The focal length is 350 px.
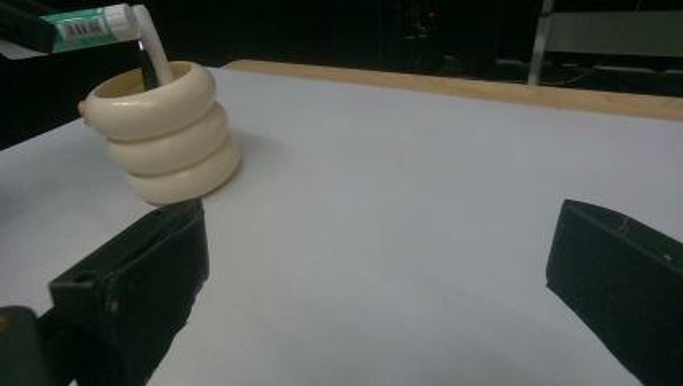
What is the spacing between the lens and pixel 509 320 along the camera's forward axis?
0.184 m

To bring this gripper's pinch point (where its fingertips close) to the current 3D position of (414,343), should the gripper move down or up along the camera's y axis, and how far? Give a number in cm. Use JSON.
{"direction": "down", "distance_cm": 7.2}

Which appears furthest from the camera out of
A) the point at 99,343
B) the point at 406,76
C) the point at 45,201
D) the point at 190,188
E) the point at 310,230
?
the point at 406,76

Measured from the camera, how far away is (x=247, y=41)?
1.012 meters

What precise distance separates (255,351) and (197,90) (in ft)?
0.646

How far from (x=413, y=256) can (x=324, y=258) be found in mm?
59

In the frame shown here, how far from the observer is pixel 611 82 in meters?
1.604

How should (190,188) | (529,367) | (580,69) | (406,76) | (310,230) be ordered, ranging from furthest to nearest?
(580,69) → (406,76) → (190,188) → (310,230) → (529,367)

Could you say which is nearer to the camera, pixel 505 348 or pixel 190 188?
pixel 505 348

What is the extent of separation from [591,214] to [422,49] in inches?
77.16

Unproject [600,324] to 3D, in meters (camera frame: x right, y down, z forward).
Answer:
(0.055, 0.028, 0.074)

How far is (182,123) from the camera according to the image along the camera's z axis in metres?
0.270

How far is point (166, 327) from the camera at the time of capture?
69 millimetres

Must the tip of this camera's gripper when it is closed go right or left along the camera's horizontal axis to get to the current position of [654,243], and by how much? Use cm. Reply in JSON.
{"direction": "right", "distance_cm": 5.0}

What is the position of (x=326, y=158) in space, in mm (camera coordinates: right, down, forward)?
(-14, -33, 335)

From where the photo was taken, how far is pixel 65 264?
0.268m

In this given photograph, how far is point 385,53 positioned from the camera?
5.067 ft

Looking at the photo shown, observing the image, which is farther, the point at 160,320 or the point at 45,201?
the point at 45,201

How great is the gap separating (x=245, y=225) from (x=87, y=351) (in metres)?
0.221

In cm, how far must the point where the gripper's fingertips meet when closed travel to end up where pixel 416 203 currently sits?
16.2

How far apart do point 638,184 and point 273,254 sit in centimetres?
26.4

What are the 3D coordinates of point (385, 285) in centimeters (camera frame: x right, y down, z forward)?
(2.7, 5.7, 21.3)

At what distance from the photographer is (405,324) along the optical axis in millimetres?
192

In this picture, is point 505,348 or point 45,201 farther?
point 45,201

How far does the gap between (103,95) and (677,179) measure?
1.444 ft

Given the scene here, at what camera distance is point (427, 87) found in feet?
1.553

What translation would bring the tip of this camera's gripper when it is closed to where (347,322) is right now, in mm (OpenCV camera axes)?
(-5, 67, 85)
